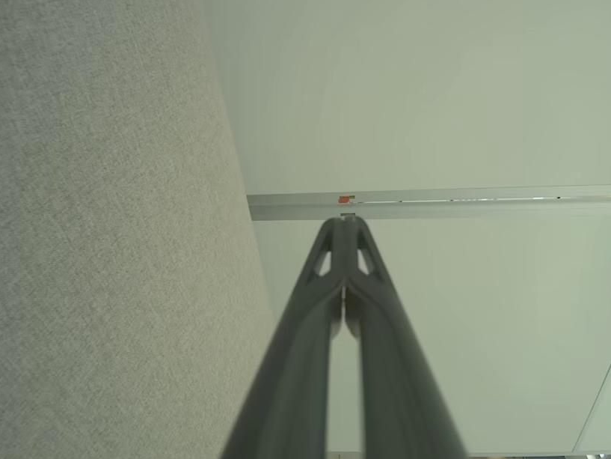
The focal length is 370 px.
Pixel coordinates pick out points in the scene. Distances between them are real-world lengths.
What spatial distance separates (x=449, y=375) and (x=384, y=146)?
709 mm

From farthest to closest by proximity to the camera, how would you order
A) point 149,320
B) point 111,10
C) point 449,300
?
point 449,300
point 149,320
point 111,10

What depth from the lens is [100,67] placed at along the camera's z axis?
0.213m

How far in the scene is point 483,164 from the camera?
2.320 feet

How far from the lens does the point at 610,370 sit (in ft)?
3.006

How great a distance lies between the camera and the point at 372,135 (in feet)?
2.328

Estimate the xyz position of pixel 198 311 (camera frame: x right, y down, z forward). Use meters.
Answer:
(-0.094, 0.072, 0.334)

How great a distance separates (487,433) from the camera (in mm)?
1119

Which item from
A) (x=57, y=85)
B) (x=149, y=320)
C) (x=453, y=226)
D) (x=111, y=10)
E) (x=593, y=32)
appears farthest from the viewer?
(x=453, y=226)

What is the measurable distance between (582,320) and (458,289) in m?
0.320

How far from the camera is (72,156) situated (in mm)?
196

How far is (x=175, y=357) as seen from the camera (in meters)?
0.298

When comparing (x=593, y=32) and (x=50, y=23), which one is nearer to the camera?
(x=50, y=23)

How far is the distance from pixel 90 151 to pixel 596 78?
2.547ft

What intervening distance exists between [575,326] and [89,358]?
1.046 metres

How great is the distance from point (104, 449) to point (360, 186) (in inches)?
25.36

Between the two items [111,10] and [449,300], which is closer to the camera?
[111,10]

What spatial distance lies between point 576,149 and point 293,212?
594 mm

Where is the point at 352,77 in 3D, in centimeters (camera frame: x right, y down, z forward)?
(8.7, -28.0, 65.1)

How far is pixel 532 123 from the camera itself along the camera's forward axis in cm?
64.8

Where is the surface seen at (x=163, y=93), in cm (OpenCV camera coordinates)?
(-10.8, -10.4, 27.8)

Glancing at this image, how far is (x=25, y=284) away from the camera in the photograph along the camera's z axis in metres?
0.174

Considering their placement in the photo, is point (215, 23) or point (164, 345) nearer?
point (164, 345)
